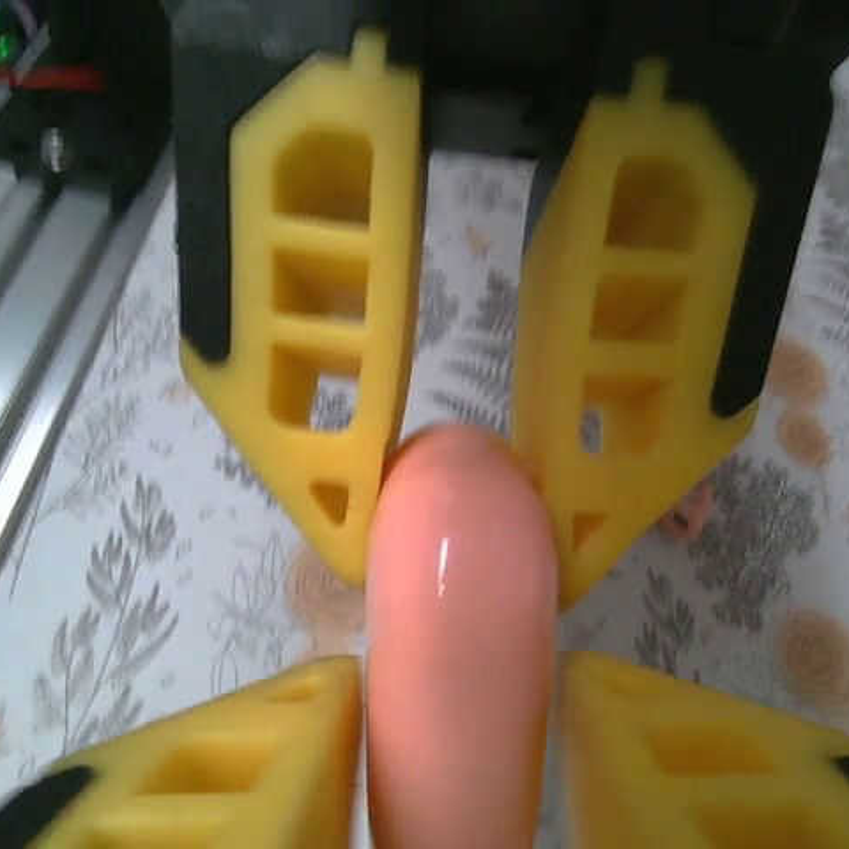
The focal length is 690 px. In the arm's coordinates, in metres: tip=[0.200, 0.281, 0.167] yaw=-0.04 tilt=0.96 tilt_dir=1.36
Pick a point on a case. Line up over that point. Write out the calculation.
Case: at (460, 619)
Spot straight below the gripper: (461, 687)
Error right in the image ~ -0.006 m
Error up in the image ~ 0.003 m
Image right, in the arm's axes = (cos(yaw), sin(yaw)) = (cos(-0.04), sin(-0.04)) = (0.999, -0.040)
Image up, in the arm's axes = (-sin(yaw), cos(yaw)) = (0.040, 0.999)
Move = error right * image right + error up * image up = -0.006 * (0.999, -0.040) + 0.003 * (0.040, 0.999) = (-0.006, 0.003) m
New position = tip + move = (0.200, 0.281) + (-0.006, 0.003) = (0.194, 0.284) m
Length of the move = sqrt((-0.006)**2 + 0.003**2) = 0.007 m
Lined up before moving (within 0.02 m)? 0.007 < 0.02, so yes
